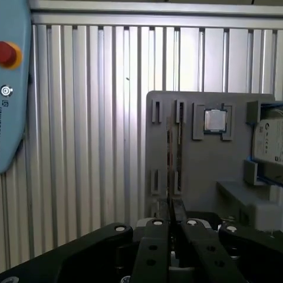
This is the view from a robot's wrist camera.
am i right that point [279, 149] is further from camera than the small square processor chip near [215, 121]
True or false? False.
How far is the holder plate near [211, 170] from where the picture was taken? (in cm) About 37.0 cm.
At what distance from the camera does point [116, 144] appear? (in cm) About 37.7 cm.
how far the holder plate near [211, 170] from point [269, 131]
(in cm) About 10.5 cm.
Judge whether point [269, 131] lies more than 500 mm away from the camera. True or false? False.
